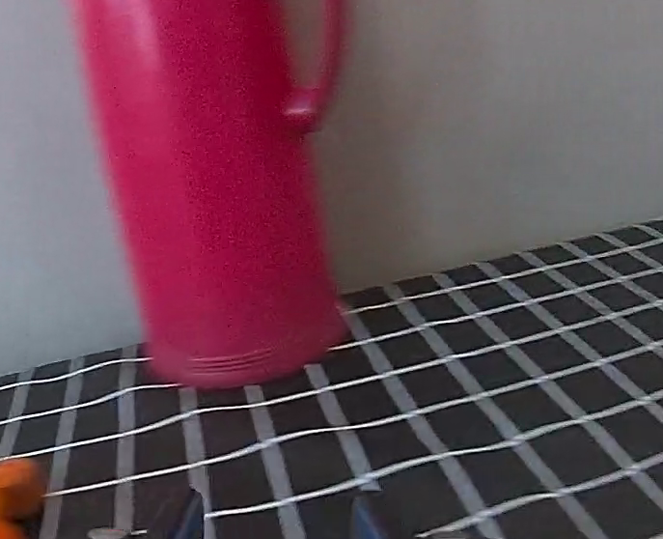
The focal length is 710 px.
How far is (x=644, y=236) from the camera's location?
559 millimetres

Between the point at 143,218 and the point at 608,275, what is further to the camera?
the point at 608,275

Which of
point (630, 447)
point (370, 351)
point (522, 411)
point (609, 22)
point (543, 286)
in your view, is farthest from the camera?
point (609, 22)

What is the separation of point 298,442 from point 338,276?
0.203 m

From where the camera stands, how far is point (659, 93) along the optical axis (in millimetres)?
564

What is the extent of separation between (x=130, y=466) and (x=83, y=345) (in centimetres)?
17.7

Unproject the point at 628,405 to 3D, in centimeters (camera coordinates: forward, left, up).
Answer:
(34.6, -15.5, -6.7)

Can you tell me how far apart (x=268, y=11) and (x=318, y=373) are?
0.213 m

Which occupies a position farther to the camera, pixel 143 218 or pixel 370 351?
pixel 370 351

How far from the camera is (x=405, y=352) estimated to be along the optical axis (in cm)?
43.7

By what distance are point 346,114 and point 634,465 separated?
0.318 m

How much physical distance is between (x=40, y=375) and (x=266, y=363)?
176 millimetres

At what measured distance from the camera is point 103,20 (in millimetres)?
372

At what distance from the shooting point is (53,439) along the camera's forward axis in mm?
394

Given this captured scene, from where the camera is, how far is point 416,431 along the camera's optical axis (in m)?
0.355

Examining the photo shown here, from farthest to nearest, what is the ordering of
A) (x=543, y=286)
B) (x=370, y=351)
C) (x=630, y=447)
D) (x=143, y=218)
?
(x=543, y=286), (x=370, y=351), (x=143, y=218), (x=630, y=447)

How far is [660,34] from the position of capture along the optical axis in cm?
55.0

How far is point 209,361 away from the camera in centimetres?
42.4

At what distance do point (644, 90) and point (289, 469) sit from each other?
0.441 metres

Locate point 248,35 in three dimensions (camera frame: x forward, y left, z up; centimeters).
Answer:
(38.0, 4.4, 12.9)

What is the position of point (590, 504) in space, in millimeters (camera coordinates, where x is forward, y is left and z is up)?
(283, -112, -98)

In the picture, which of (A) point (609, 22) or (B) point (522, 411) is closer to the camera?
(B) point (522, 411)

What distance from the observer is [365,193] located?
53.2 centimetres
